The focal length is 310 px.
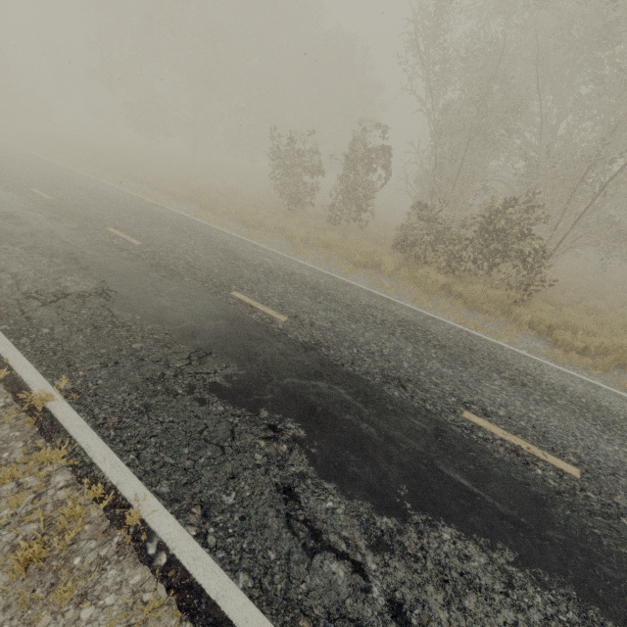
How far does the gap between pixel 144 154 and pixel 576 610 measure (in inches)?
1297

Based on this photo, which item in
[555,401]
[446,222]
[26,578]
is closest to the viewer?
[26,578]

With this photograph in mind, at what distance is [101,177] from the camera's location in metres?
16.0

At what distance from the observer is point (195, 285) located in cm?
683

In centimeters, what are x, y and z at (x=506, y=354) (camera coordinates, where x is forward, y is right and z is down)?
(700, 430, 91)

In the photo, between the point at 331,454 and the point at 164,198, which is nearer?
the point at 331,454

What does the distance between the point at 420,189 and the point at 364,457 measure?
23256mm

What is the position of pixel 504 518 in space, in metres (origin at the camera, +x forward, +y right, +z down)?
(3.37, 2.05, 2.21)

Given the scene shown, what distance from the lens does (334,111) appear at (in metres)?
30.8

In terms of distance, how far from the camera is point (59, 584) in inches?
96.5

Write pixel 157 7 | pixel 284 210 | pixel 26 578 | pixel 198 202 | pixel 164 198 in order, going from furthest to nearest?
pixel 157 7, pixel 284 210, pixel 198 202, pixel 164 198, pixel 26 578

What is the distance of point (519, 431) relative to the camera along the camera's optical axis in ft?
15.2

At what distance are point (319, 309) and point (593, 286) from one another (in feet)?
48.1

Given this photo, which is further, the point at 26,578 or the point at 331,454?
the point at 331,454

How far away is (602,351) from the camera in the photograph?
8438mm

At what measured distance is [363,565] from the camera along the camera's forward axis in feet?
9.11

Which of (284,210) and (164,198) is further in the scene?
(284,210)

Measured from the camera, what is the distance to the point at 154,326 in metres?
5.27

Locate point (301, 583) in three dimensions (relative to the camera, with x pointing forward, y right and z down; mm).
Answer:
(2600, -102, 2238)

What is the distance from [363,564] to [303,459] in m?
1.13

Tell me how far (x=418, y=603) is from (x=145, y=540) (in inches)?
93.7

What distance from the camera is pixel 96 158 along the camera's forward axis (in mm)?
19344
